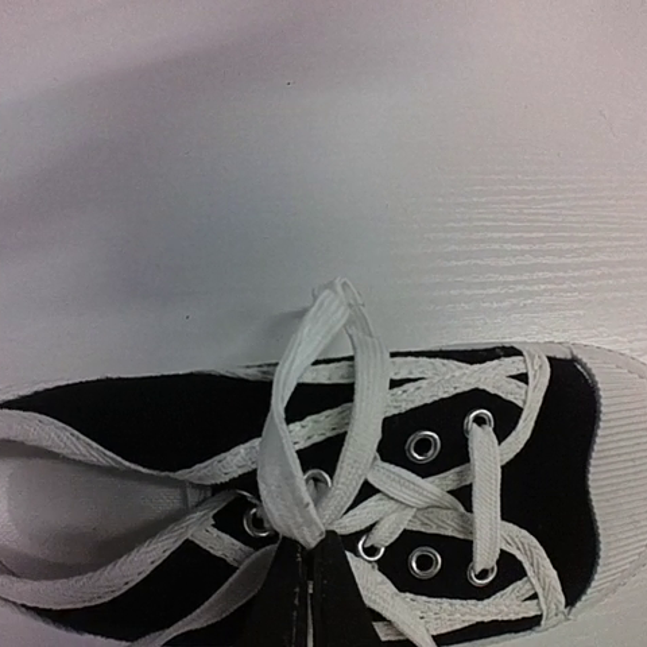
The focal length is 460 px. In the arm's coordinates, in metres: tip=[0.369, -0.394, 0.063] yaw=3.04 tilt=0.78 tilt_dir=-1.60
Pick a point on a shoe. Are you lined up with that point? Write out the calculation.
Shoe: at (473, 491)
Spot straight below the gripper: (322, 524)
Error right in the picture ≈ 0.039 m
Error up in the picture ≈ 0.012 m
Picture right, in the arm's axes = (cos(yaw), sin(yaw)) = (cos(3.04), sin(3.04)) = (-0.995, 0.101)
Picture up, in the arm's axes = (-sin(yaw), cos(yaw)) = (-0.101, -0.995)
Move = error right * picture right + error up * picture up = 0.039 * (-0.995, 0.101) + 0.012 * (-0.101, -0.995) = (-0.040, -0.008) m
Goal = tip + move = (0.369, -0.394) + (-0.040, -0.008) = (0.329, -0.402) m
Length of the move = sqrt((-0.040)^2 + (-0.008)^2) = 0.041 m
Lined up (within 0.02 m)? 0.041 >= 0.02, so no
